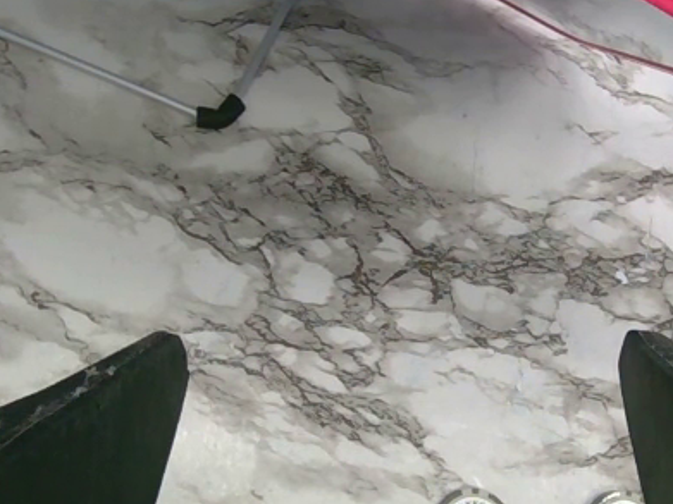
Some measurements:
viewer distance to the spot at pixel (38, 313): 345 mm.
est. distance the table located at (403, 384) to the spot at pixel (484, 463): 55 mm.
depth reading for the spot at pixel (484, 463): 353 mm.
